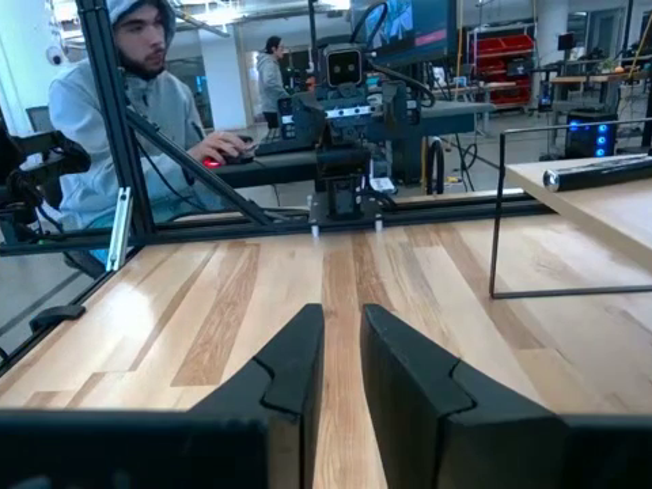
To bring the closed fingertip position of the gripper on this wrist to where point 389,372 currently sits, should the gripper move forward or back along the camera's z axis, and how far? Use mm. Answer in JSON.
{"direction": "back", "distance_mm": 28}

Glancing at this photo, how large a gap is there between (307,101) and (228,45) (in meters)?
3.976

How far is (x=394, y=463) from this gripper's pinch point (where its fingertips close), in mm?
37

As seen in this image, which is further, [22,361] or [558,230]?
[558,230]

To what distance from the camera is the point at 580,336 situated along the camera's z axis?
41.9 cm

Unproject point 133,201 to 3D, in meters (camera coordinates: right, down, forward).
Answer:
(-0.334, -0.074, 0.745)

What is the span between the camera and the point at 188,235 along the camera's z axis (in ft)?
2.533

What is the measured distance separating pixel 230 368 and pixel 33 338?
0.257 m

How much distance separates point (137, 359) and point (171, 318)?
0.082 meters

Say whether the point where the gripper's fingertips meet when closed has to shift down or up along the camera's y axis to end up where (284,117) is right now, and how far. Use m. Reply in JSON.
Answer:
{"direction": "up", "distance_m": 0.186}

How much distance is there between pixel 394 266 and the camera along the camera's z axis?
0.603 metres

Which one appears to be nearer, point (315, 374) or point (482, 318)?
point (315, 374)

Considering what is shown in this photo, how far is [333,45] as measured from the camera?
1.872 ft

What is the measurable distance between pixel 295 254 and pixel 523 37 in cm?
456.4

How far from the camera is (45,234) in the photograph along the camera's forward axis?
0.777 m

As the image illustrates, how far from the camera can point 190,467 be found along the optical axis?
3.6cm

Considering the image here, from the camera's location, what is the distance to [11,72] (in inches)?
121.68

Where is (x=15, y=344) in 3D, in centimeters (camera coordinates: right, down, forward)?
(-35.5, 11.4, 47.9)

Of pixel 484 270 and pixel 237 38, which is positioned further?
pixel 237 38

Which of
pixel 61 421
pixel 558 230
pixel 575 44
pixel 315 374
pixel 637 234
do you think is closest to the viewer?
pixel 61 421

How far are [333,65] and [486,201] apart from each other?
385 millimetres

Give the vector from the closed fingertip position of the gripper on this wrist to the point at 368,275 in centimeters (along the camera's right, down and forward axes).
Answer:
(5.1, 2.1, 47.6)

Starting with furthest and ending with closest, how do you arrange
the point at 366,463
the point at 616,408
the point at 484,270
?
the point at 484,270 > the point at 616,408 > the point at 366,463

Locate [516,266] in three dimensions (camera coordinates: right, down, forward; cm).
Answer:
(24.1, 2.8, 57.3)

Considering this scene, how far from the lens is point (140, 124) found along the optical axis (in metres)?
0.693

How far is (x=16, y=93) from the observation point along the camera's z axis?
3.135 metres
